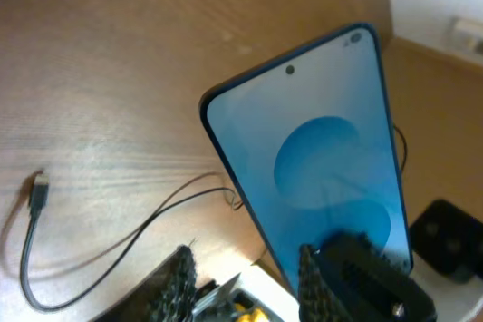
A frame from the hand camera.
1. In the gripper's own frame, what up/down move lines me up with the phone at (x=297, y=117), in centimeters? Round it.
Go 3 cm up.
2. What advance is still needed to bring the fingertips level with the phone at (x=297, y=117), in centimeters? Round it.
Something like 5 cm.
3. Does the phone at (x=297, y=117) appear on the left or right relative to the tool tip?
Hmm, right.
